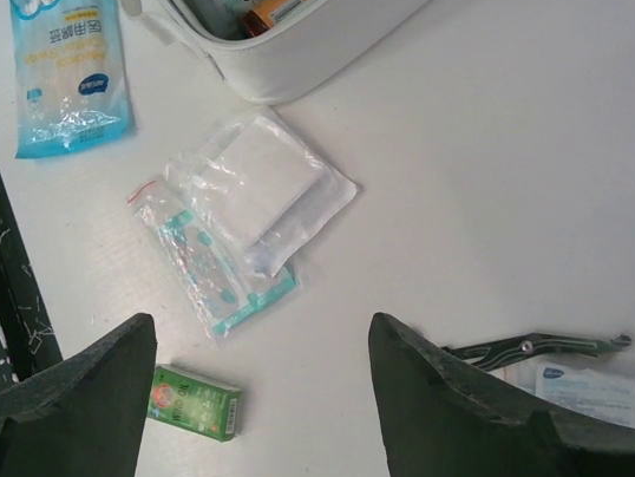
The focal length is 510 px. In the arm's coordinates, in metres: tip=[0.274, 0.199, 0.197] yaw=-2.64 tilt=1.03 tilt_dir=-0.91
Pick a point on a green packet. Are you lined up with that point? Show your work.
Green packet: pixel (191, 402)
Spot straight below the gripper: (336, 326)
Error right in the picture ~ -0.092 m
Error up in the picture ~ -0.049 m
Picture right, in the arm's axes = (cos(yaw), sin(yaw)) = (cos(-2.64), sin(-2.64)) = (-0.877, -0.481)
Picture up, in the arm's axes = (-sin(yaw), cos(yaw)) = (0.481, -0.877)
Move = error right * picture right + error up * picture up = -0.092 * (-0.877, -0.481) + (-0.049) * (0.481, -0.877) = (0.057, 0.087) m
Target = tip + move = (0.274, 0.199) + (0.057, 0.087) = (0.331, 0.286) m
Distance to move = sqrt(0.057**2 + 0.087**2) = 0.104 m
Lined up (within 0.02 m)? 0.104 >= 0.02, so no
